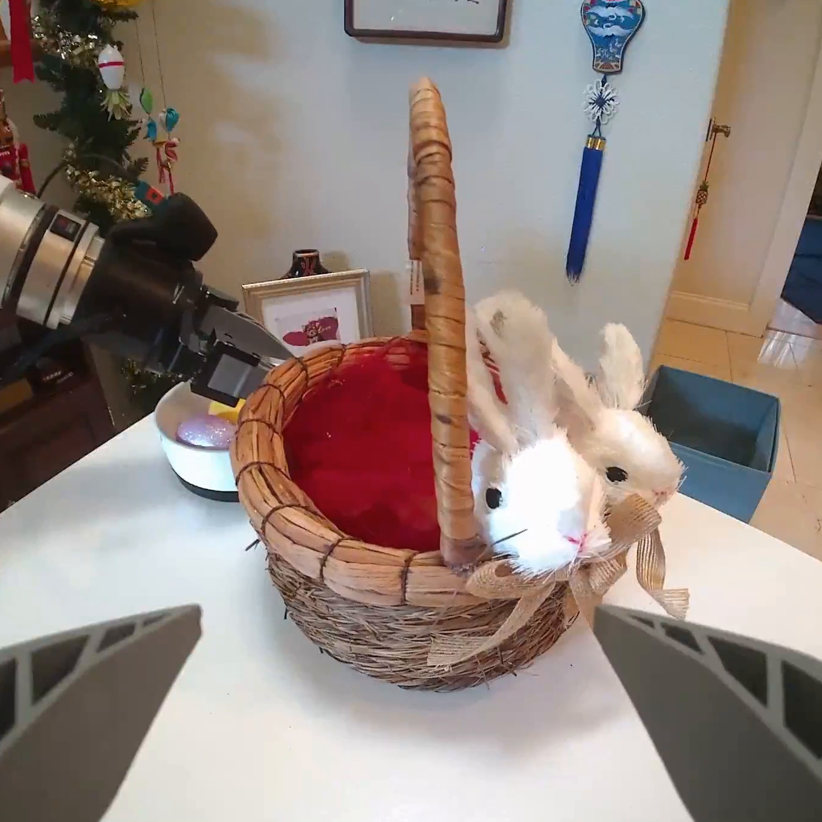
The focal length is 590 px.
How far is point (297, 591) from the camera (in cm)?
31.0
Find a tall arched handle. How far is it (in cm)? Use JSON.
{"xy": [433, 298], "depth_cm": 21.2}
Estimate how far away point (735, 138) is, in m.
2.17
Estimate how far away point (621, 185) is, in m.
1.32
